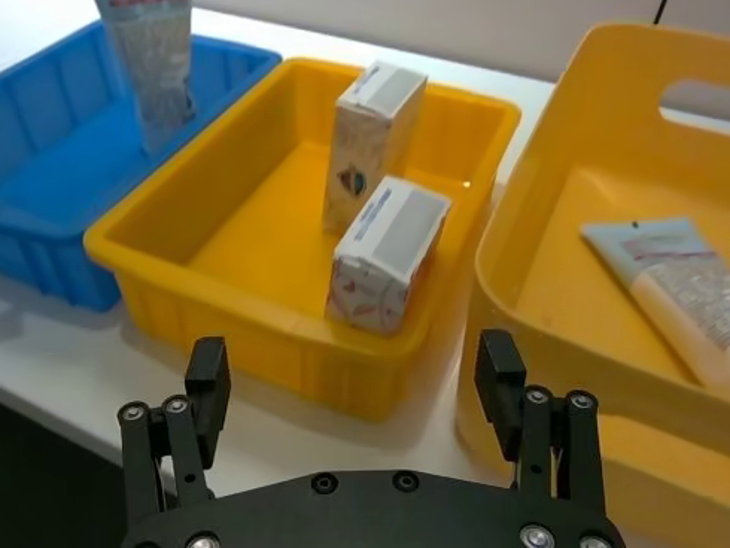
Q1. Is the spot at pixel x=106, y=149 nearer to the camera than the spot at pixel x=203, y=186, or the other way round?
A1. the spot at pixel x=203, y=186

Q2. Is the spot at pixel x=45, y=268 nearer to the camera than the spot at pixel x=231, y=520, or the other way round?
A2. the spot at pixel x=231, y=520

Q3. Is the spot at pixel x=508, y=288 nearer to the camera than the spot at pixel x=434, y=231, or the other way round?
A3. the spot at pixel x=434, y=231

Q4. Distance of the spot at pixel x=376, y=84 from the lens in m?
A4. 0.335 meters

